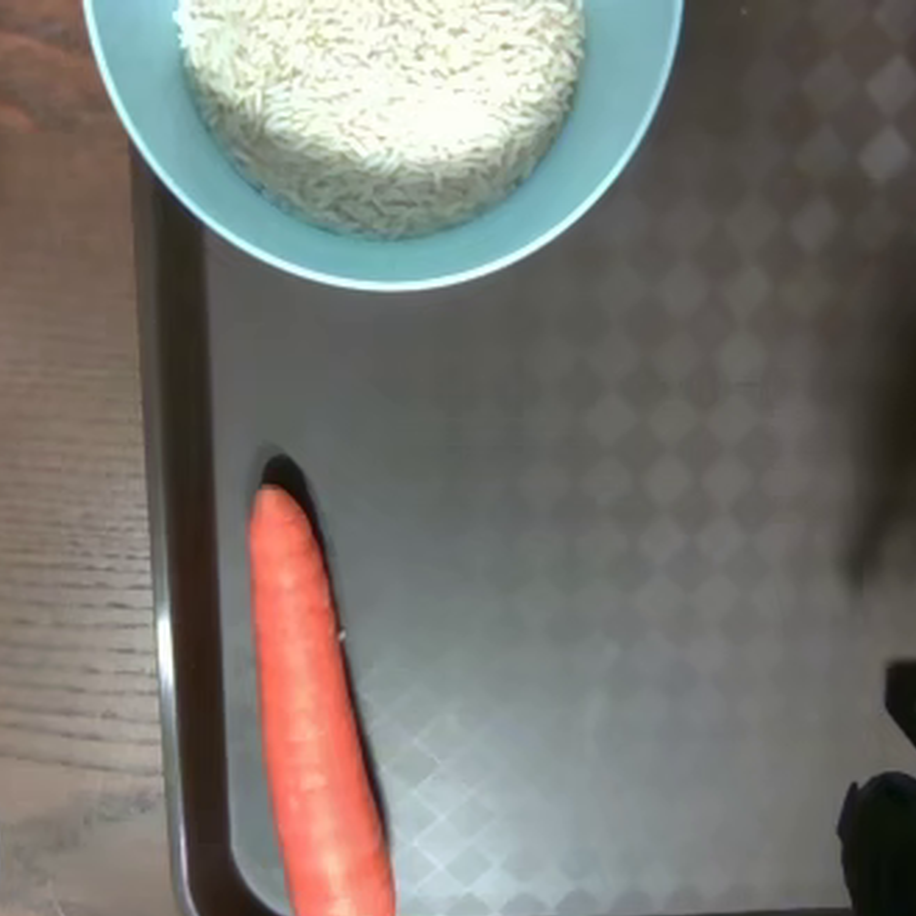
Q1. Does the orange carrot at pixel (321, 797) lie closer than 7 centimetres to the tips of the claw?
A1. No

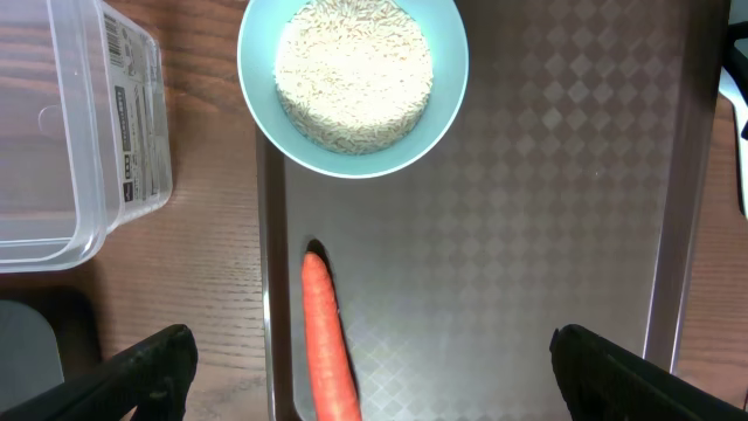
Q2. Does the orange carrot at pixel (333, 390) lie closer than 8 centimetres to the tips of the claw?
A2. No

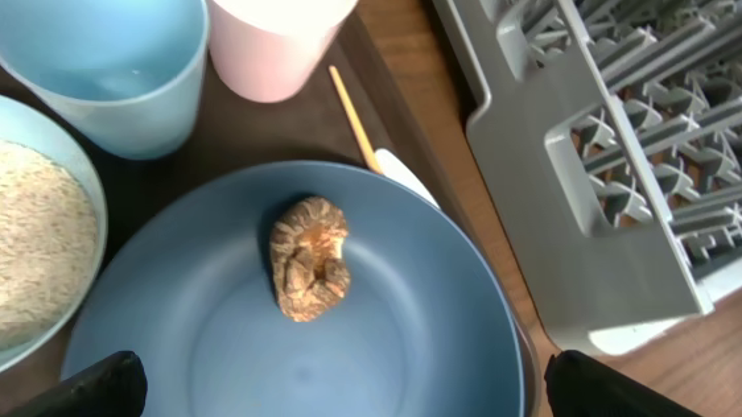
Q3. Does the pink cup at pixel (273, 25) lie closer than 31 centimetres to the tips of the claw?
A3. Yes

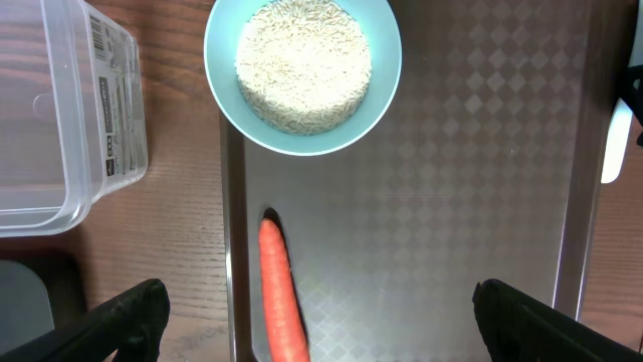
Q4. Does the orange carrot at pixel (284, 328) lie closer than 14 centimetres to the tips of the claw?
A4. No

